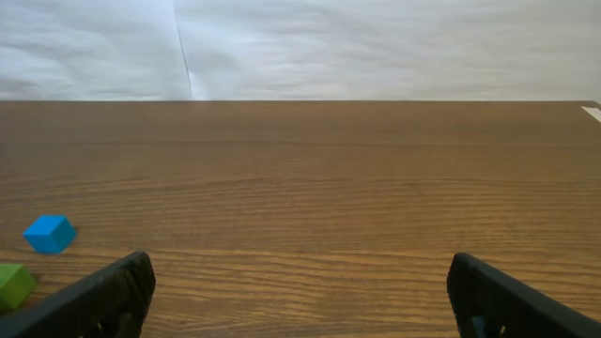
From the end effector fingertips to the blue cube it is 0.311 metres.
